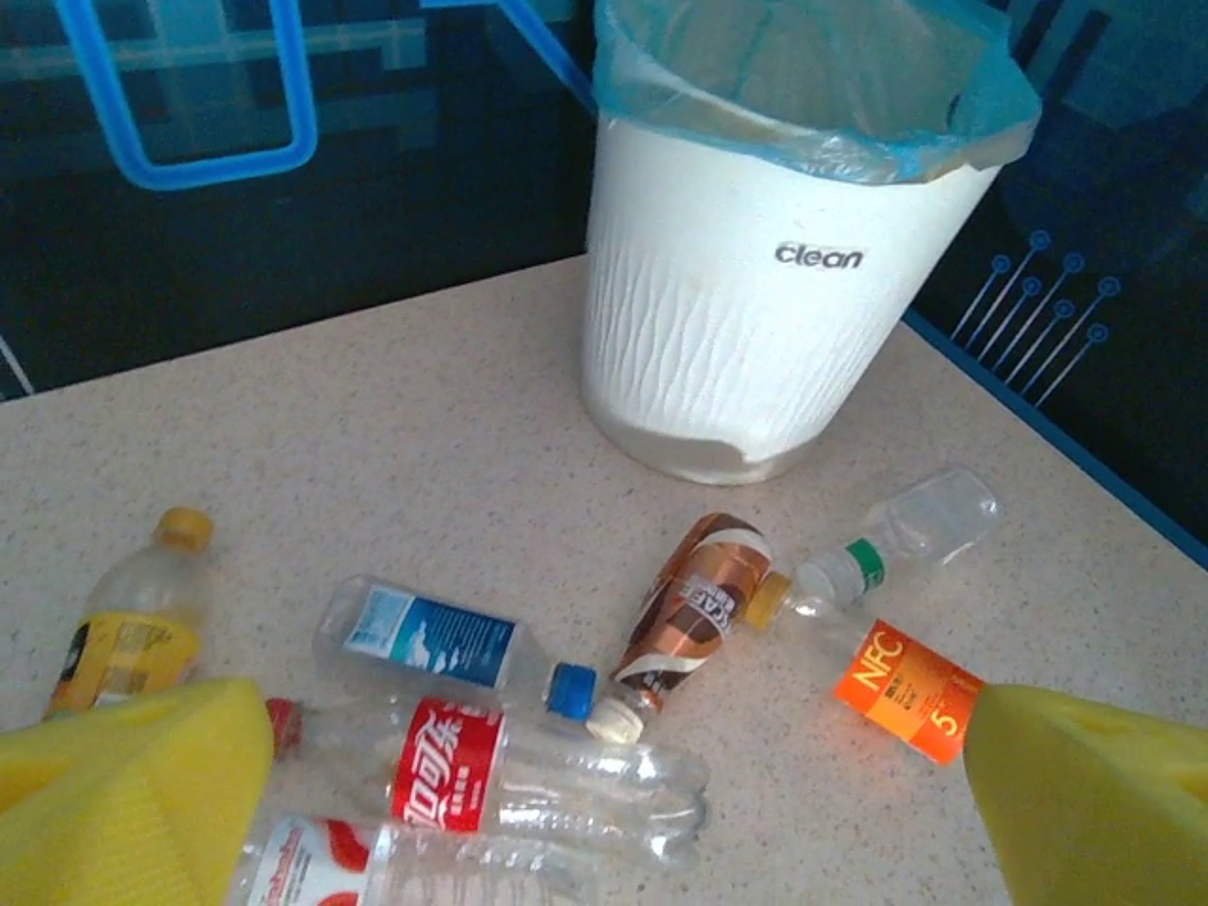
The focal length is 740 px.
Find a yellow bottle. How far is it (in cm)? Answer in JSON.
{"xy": [123, 633], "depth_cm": 38.3}
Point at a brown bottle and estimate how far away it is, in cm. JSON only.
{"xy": [695, 604], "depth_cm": 45.3}
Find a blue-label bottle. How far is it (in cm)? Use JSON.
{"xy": [427, 635], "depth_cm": 41.6}
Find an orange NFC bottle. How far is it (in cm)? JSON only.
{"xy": [908, 693], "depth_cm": 43.6}
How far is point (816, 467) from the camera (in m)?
0.62
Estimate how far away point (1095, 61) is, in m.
0.59
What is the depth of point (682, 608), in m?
0.45
